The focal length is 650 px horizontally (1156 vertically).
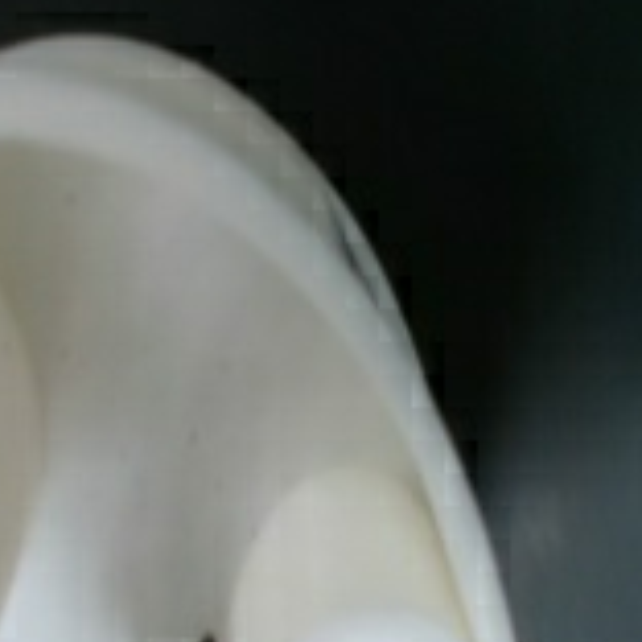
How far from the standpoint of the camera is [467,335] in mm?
92

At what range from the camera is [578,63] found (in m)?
0.09

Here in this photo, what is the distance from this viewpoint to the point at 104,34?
0.269ft

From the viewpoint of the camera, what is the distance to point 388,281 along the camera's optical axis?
0.293 ft

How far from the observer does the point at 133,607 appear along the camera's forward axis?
8.2 centimetres

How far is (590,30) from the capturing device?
8.7cm

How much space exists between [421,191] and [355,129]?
1.0 cm

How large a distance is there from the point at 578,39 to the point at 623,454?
0.04m

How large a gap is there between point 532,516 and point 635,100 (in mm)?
36

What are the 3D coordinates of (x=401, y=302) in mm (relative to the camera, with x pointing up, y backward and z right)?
(1, -90, 11)

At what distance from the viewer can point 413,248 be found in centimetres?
9.0

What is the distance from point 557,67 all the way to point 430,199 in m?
0.02

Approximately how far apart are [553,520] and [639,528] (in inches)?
0.54

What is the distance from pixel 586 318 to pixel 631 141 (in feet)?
0.05

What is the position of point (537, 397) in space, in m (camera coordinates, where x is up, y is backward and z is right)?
(-0.006, -0.094, 0.031)

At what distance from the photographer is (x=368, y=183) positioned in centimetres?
8.8

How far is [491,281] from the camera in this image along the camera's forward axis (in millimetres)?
91

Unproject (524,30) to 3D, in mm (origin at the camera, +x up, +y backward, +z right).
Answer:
(21, -87, 27)
